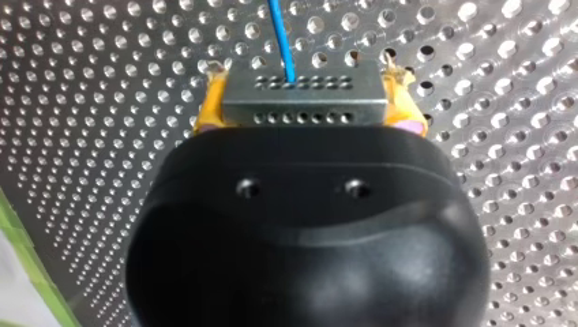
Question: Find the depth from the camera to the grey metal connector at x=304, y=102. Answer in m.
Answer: 0.115 meters

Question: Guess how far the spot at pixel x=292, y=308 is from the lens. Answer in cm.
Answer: 6.6 centimeters

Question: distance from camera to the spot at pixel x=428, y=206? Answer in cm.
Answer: 7.3 centimeters

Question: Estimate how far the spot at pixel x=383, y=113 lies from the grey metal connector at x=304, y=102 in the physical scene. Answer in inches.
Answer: 0.9 inches

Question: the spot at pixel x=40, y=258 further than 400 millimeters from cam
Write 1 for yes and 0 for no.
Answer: 1

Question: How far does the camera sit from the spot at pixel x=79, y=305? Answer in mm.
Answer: 526 millimeters

